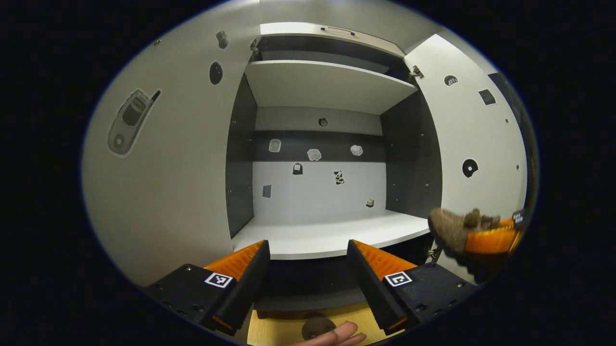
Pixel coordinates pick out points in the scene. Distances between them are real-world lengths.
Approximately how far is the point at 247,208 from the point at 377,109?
1.917 ft

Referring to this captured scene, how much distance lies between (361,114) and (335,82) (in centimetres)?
22.0

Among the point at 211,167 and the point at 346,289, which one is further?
the point at 346,289

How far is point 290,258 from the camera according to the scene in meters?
0.220

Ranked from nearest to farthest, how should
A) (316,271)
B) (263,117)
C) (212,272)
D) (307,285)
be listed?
(212,272) < (307,285) < (316,271) < (263,117)

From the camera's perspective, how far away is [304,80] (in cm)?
34.3

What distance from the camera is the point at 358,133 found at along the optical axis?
520 millimetres

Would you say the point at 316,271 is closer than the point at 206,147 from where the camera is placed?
No

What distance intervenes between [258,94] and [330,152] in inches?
12.77

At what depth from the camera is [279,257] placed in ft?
0.714

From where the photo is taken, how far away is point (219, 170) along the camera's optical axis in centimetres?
18.9

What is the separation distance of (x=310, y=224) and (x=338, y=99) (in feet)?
1.470

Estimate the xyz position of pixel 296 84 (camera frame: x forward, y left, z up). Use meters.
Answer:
(0.364, 0.033, 0.296)

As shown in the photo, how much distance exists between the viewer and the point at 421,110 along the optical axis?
12.02 inches

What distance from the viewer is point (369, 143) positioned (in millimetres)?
523

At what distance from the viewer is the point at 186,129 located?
0.104 m

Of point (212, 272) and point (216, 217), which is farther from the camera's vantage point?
point (216, 217)

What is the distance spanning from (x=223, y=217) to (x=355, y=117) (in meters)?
0.549

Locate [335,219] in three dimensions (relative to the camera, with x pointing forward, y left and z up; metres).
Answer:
(0.436, -0.081, -0.146)

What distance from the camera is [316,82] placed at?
35.1 cm

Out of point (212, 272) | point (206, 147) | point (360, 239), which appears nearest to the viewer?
point (212, 272)

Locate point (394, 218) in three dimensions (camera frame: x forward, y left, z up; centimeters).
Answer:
(38.8, -25.3, -14.0)

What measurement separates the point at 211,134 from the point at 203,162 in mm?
42
